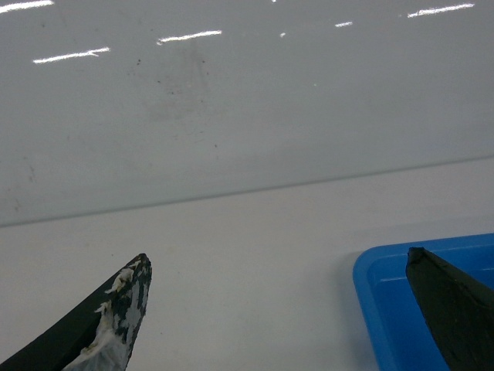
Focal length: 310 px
Input: Please estimate how far the shallow blue tray seen at (373, 268) lies ahead of the gripper tips along its pointing axis. I need it in cm. Roughly is fine. Answer in JSON.
Output: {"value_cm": 15}
Input: left or right to line up w/ the shallow blue tray seen at (373, 268)? Answer in JSON.
Output: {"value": "right"}
Input: Along the hand's up/down axis, how far is the shallow blue tray seen at (373, 268) from the gripper's pointing line? I need it in cm. Roughly is fine. Answer in JSON. Positive means down.
Output: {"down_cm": 14}
